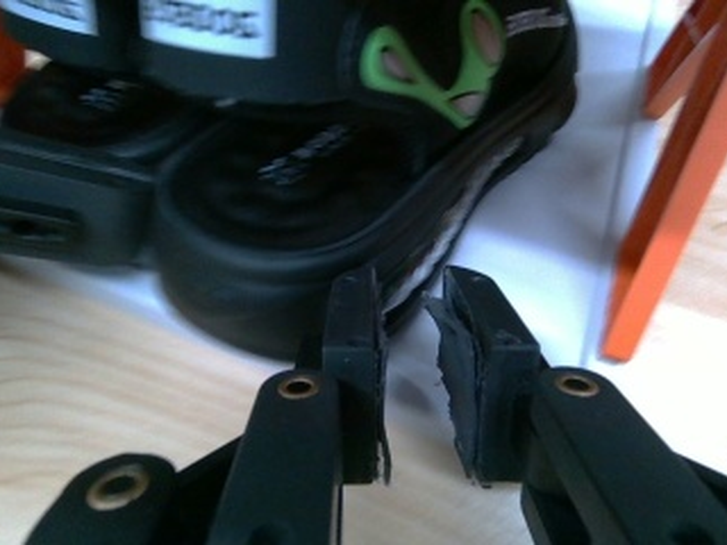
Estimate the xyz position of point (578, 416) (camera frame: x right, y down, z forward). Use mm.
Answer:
(26, 17, 59)

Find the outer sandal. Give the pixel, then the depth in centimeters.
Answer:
(321, 194), 11.4 centimeters

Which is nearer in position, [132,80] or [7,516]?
[7,516]

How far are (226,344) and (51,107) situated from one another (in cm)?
8.4

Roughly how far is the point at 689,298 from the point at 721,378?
2.6 centimetres

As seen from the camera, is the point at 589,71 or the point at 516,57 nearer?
the point at 516,57

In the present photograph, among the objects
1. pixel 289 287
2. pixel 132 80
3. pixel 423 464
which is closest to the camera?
pixel 289 287

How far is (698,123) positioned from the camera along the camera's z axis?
4.24 inches

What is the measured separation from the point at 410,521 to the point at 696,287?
11.3cm

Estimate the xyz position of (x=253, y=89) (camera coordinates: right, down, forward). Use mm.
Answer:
(-21, -35, 95)

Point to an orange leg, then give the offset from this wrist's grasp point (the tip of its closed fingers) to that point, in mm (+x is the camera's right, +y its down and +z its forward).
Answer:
[684,171], offset (60, -28, -6)

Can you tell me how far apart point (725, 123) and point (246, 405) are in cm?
12.9

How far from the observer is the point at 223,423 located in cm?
12.9

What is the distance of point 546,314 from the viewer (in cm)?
13.1

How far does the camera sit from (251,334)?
0.109 meters

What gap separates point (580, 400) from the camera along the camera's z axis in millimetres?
63

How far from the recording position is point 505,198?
15.8 cm

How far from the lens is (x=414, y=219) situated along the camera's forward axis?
11.0cm

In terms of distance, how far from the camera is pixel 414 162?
0.415 ft
